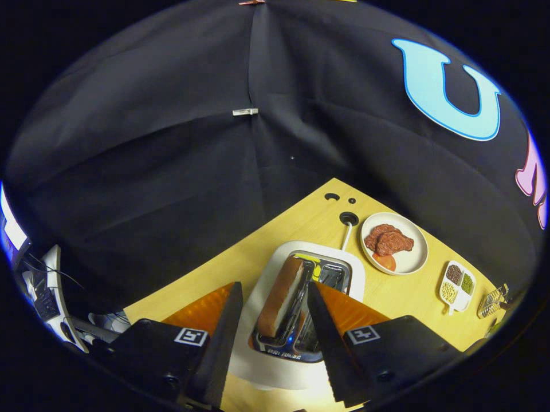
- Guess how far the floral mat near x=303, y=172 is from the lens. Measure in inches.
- no floral mat in this image
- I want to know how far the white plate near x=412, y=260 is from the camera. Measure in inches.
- 14.3 inches
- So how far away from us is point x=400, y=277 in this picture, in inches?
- 13.4 inches
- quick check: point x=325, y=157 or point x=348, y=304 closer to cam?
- point x=348, y=304
